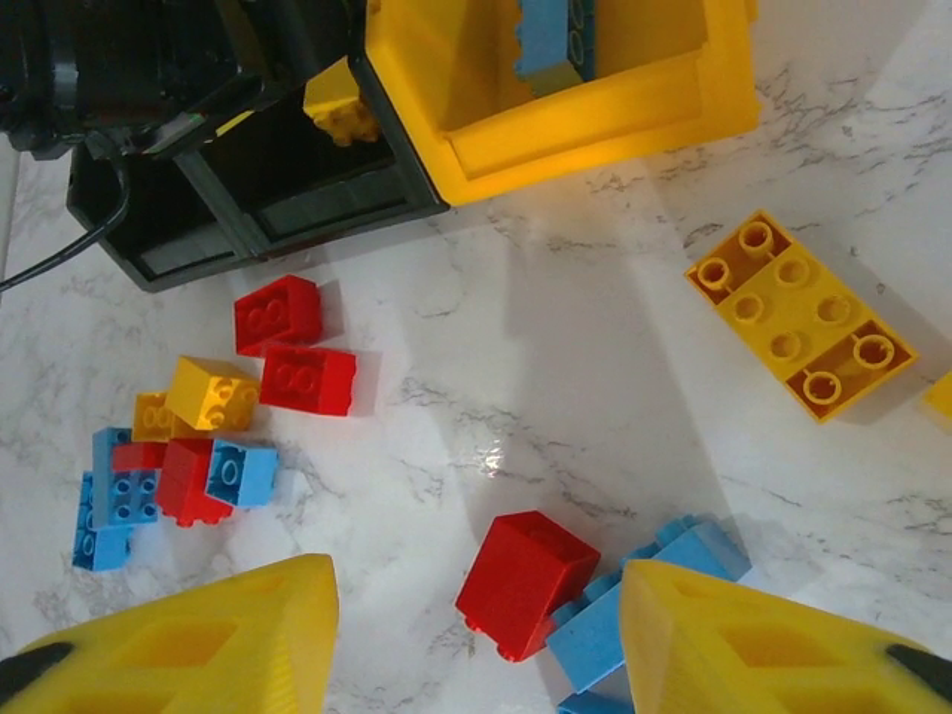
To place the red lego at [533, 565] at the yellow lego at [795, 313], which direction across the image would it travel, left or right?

right

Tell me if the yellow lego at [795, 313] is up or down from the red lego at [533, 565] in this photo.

up

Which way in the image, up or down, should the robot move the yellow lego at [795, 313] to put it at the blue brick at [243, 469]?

down

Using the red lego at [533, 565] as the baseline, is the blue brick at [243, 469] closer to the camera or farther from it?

farther

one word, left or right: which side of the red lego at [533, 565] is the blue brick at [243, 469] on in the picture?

left

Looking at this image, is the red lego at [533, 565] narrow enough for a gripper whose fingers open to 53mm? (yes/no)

yes

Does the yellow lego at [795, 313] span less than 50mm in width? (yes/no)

yes

